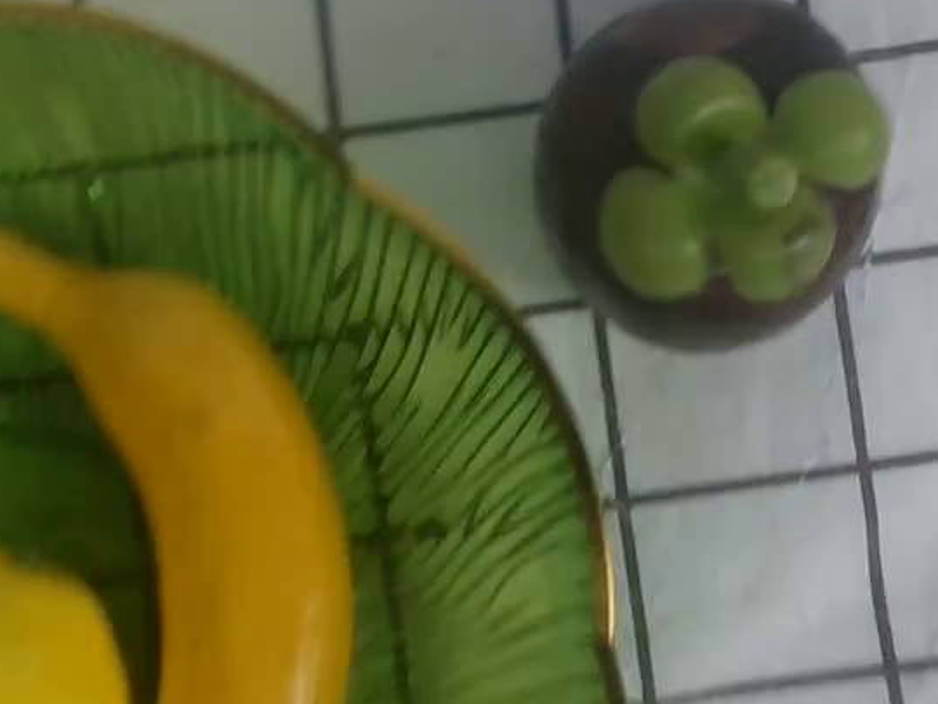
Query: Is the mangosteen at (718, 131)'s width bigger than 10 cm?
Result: Nope
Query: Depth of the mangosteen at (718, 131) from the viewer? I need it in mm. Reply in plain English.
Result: The camera is separated from the mangosteen at (718, 131) by 254 mm.
